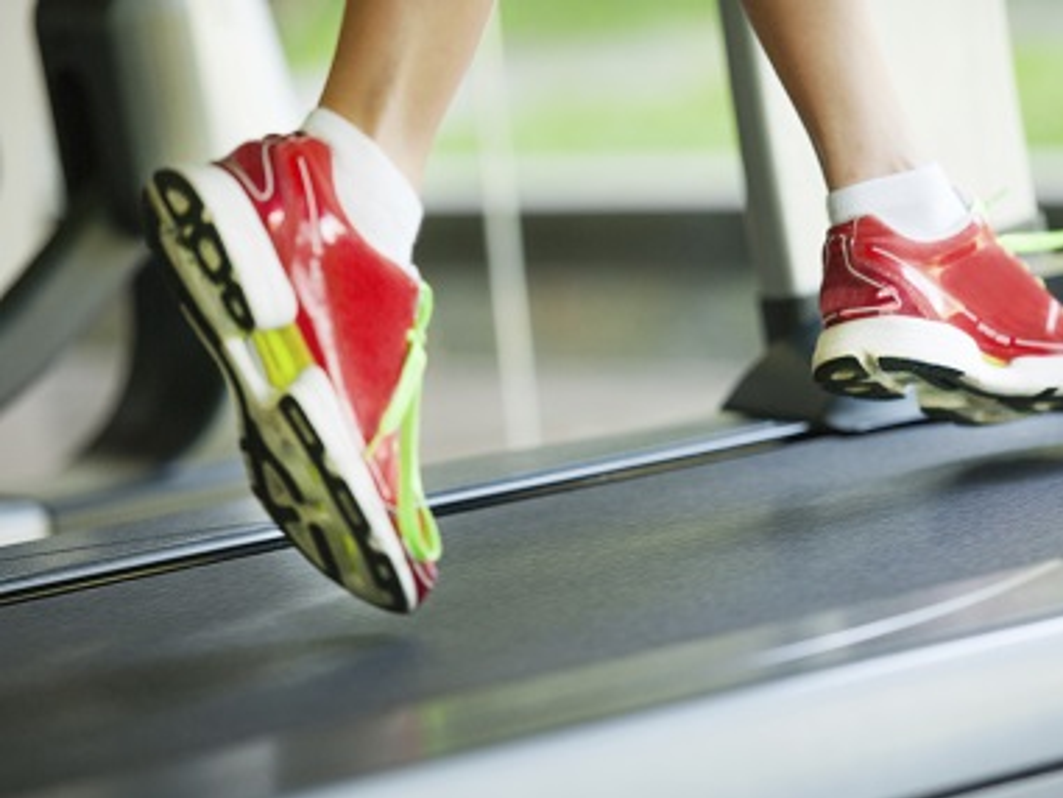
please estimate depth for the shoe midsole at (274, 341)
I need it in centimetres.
Approximately 164.6 centimetres
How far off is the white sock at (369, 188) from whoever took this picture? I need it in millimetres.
Approximately 1712 millimetres
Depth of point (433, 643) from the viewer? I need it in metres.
Approximately 1.695 metres
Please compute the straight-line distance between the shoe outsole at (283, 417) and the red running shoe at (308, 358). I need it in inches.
Approximately 1.5 inches
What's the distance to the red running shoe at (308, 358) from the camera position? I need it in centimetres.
Approximately 164.5 centimetres
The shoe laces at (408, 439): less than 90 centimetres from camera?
No
